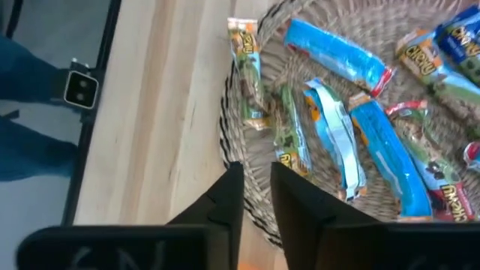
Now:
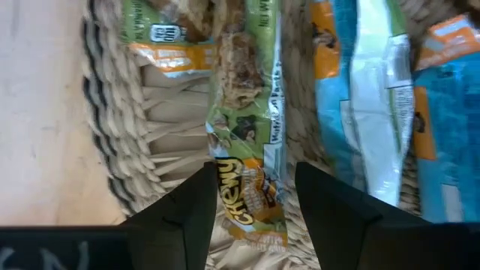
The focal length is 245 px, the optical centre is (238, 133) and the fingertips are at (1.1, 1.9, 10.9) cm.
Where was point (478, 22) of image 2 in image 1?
[367, 93]
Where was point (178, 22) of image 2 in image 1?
[260, 110]
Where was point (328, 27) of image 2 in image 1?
[312, 103]
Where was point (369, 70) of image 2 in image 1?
[331, 114]
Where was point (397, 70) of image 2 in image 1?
[342, 112]
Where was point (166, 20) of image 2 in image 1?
[256, 110]
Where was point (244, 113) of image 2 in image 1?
[287, 136]
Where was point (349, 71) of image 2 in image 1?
[324, 116]
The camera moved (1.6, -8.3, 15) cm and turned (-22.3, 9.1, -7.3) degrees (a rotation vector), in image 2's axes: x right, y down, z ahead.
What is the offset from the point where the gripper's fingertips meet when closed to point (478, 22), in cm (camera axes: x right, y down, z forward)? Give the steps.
In image 1: (367, 93)
Lens distortion: small
With the camera's turn undone = (367, 93) rotated by (22.3, -9.1, 7.3) degrees = (344, 7)
Shift in x = 344 - 478 = -134 px
Pixels from centre = 344 - 238 = 106 px
Depth = (focal length * move right - pixels from centre * move ahead) / shift = (245 * 1.6 - 106 * 15) / (-134) = (392 - 1590) / (-134) = -1198 / (-134) = 8.9 cm
Right of the camera = (x - centre x) * depth / focal length = (478 - 238) * 8.9 / 245 = 8.7 cm
Down from the camera = (y - centre y) * depth / focal length = (22 - 133) * 8.9 / 245 = -4.0 cm
Offset = (right, down, depth) - fingertips = (8.7, -4.0, 8.9) - (1.1, 1.9, 10.9) = (7.6, -5.9, -2.0) cm
Would the fingertips close on that exact spot? no
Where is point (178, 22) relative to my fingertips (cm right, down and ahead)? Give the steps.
In image 1: (260, 110)
Lens distortion: small
With the camera's turn undone = (260, 110) rotated by (22.3, -9.1, 7.3) degrees = (231, 6)
Shift in x = 231 - 178 = 53 px
Pixels from centre = 231 - 238 = -7 px
Depth = (focal length * move right - pixels from centre * move ahead) / shift = (245 * 1.6 - (-7) * 15) / 53 = (392 - (-105)) / 53 = 497 / 53 = 9.4 cm
Right of the camera = (x - centre x) * depth / focal length = (178 - 238) * 9.4 / 245 = -2.3 cm
Down from the camera = (y - centre y) * depth / focal length = (22 - 133) * 9.4 / 245 = -4.3 cm
Offset = (right, down, depth) - fingertips = (-2.3, -4.3, 9.4) - (1.1, 1.9, 10.9) = (-3.4, -6.2, -1.5) cm
Would the fingertips close on that exact spot? no
